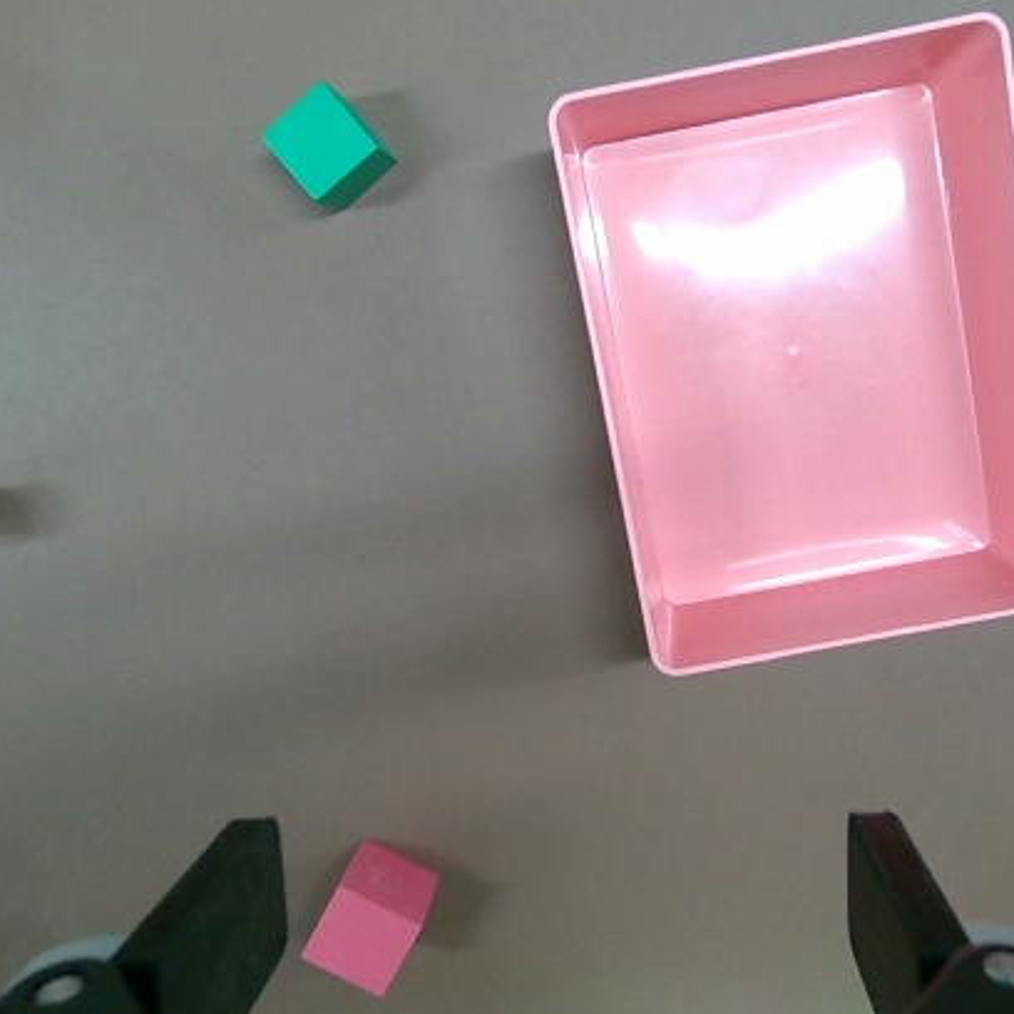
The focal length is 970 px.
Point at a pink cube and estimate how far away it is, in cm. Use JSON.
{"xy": [366, 933], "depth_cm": 62.0}
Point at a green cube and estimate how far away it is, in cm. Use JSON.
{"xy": [321, 140], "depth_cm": 55.1}
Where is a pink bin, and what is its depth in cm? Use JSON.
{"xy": [803, 227], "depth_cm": 59.9}
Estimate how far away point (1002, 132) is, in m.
0.519
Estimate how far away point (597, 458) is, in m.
0.627
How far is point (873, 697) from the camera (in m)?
0.650
